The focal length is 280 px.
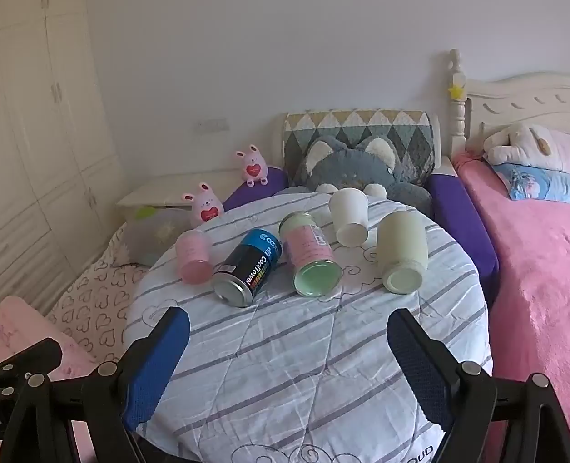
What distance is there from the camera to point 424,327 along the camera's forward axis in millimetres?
293

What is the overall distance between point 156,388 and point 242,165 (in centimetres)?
108.7

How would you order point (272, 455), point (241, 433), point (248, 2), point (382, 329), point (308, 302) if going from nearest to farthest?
point (272, 455)
point (241, 433)
point (382, 329)
point (308, 302)
point (248, 2)

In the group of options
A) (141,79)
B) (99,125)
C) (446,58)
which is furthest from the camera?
(99,125)

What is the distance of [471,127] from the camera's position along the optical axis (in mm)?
1016

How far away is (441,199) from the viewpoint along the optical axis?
81.8 cm

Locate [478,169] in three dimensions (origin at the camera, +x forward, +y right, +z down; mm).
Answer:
(964, 823, -266)

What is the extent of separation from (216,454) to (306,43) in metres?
1.45

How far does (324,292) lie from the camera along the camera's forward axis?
0.38 m

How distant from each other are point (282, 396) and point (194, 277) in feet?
0.79

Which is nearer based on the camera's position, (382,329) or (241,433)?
(241,433)

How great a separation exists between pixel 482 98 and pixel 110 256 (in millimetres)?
2067

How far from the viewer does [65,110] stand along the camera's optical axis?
4.434ft

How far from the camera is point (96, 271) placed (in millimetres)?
1260

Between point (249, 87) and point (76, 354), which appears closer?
point (76, 354)

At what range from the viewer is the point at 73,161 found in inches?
59.09

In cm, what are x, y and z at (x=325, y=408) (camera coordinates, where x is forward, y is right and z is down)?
(23.5, 4.0, 17.4)

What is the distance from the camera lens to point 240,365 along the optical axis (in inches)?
11.61

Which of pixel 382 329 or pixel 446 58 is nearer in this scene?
pixel 382 329

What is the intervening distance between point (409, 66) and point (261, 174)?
32.81 inches

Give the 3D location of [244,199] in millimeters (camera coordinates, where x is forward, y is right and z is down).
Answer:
(1024, -149, -120)

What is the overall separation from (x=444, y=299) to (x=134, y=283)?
123.5 centimetres

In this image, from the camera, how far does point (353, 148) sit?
3.606 ft
